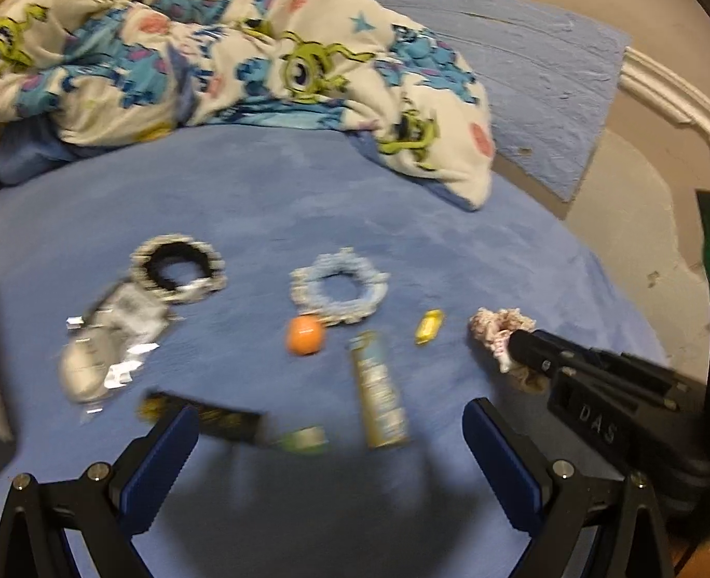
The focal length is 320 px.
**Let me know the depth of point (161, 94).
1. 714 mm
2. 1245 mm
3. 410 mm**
3.

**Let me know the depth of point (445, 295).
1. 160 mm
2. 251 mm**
2.

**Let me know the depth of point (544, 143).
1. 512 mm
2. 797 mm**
1.

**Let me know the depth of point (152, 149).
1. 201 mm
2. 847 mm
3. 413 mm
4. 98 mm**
3.

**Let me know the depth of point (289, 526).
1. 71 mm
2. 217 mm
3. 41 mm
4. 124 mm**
4.

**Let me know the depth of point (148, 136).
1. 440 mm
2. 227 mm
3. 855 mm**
1.

